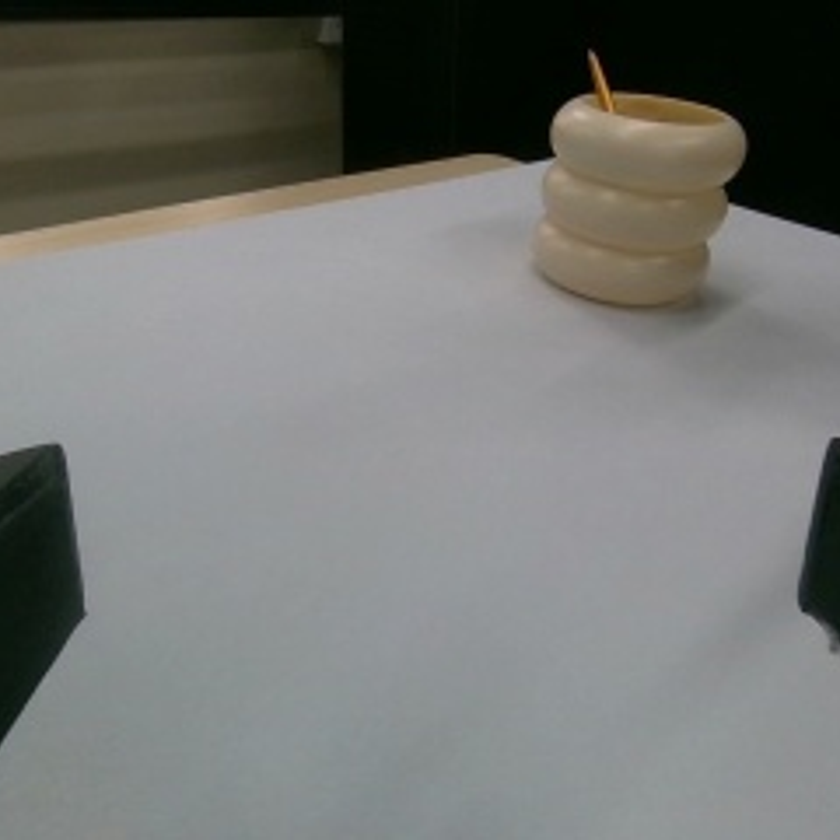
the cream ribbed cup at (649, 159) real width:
10 cm
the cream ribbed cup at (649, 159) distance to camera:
38 cm
